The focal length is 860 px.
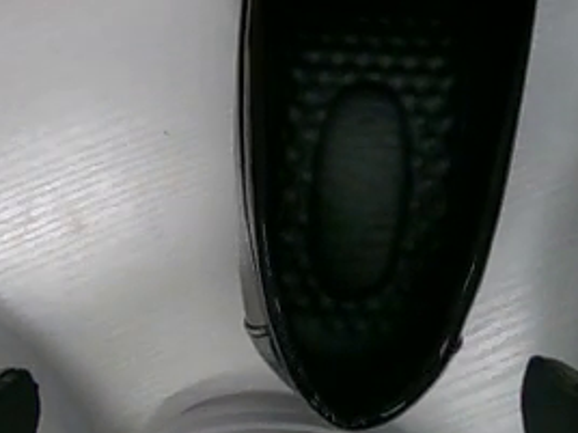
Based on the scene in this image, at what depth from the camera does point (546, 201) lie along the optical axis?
307 mm

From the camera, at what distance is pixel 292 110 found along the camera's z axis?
0.270 metres

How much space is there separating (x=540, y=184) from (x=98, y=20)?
0.551 feet

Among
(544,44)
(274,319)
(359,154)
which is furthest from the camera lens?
(544,44)

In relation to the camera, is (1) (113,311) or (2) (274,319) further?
(1) (113,311)

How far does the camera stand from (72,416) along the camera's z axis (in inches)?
12.06

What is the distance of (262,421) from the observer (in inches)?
11.52

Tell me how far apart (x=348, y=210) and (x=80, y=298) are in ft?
0.362

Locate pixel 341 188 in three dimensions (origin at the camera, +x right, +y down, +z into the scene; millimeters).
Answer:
(17, -8, 268)

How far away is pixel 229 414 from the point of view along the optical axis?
29.8 cm

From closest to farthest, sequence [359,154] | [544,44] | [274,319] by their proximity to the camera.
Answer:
[274,319] < [359,154] < [544,44]

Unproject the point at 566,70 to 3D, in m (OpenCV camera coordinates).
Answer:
(0.099, -0.052, 0.304)

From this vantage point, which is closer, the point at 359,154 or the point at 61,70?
the point at 359,154

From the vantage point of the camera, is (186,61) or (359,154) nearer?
(359,154)

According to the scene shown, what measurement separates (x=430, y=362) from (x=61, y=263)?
0.503ft

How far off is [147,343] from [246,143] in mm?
116

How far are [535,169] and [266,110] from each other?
112 mm

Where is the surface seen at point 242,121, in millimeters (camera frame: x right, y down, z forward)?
(-12, -25, 234)

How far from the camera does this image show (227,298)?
0.313 m

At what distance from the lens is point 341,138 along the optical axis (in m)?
0.269

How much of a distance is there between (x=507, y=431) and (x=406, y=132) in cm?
12.5

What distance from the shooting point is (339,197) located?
0.880 feet

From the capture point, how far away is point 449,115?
26.8cm
